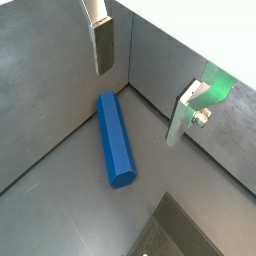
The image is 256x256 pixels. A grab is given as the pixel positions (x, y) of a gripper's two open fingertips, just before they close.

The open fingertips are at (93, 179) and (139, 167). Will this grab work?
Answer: No

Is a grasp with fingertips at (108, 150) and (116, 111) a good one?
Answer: No

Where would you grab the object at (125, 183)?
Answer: [[96, 144], [131, 133]]

